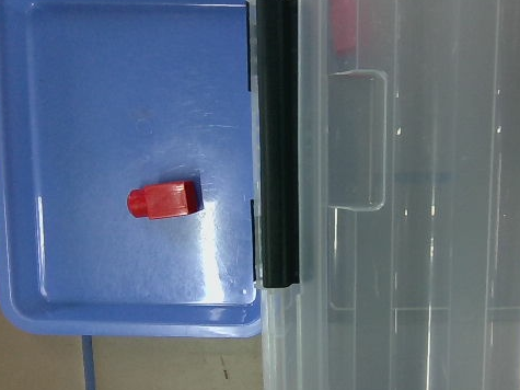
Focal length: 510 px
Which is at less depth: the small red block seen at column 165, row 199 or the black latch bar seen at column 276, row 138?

the black latch bar

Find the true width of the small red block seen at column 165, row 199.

roughly 3.2 cm

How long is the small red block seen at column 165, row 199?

roughly 6.3 cm

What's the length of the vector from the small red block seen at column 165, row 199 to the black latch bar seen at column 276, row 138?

roughly 19.1 cm

